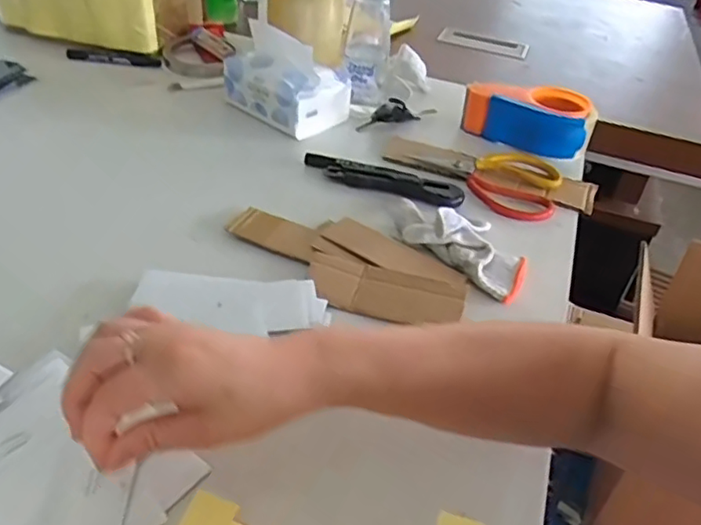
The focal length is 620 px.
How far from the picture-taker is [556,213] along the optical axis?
670 mm

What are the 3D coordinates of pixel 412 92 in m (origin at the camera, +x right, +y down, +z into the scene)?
(0.089, -0.241, 0.875)

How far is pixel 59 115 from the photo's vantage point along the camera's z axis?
77.0cm

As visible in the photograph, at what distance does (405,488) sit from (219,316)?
0.632ft

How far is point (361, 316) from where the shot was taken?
0.52 meters

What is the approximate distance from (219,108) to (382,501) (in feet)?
1.83

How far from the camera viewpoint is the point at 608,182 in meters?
0.96

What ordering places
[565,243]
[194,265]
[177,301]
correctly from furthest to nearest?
[565,243] → [194,265] → [177,301]

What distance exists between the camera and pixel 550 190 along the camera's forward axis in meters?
0.69

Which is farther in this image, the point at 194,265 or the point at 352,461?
the point at 194,265

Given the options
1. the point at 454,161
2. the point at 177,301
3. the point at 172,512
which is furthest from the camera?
the point at 454,161

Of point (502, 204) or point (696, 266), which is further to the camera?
point (696, 266)

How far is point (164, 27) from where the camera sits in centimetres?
88.4

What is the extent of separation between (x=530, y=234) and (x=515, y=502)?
31.1 cm

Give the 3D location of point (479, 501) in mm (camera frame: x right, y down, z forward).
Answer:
(87, 162, 417)

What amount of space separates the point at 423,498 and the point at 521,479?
6.8 cm

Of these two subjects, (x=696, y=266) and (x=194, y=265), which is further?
(x=696, y=266)

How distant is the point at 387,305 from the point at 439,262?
85 millimetres

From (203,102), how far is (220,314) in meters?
0.41

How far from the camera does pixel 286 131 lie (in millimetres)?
751

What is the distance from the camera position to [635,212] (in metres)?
0.98

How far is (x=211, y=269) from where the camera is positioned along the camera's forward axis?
56.1cm

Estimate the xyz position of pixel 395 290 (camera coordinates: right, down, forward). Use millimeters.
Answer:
(39, 24, 538)
